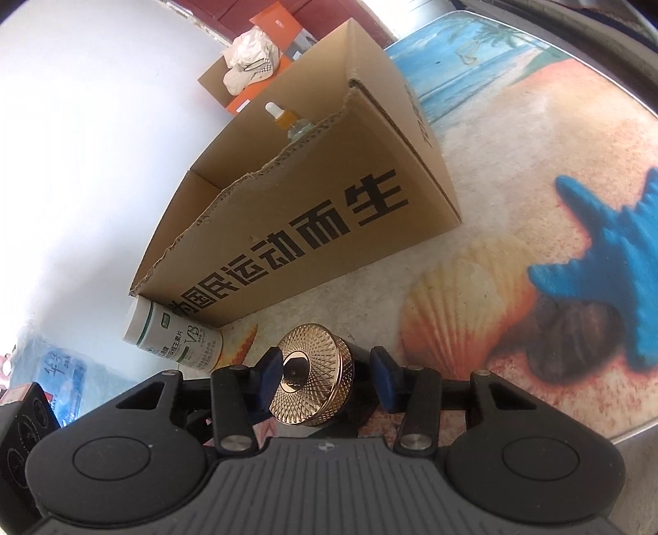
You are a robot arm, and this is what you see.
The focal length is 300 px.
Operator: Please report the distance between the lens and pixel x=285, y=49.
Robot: about 968 millimetres
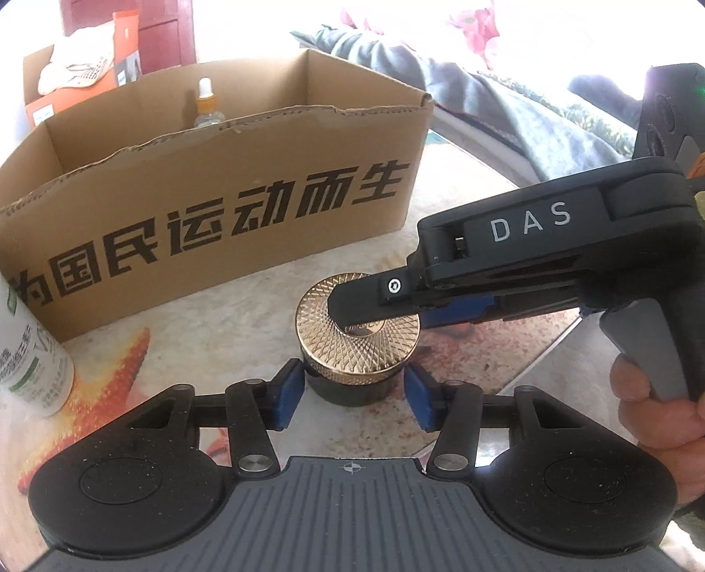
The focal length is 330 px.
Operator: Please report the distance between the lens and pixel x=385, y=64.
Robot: about 566 millimetres
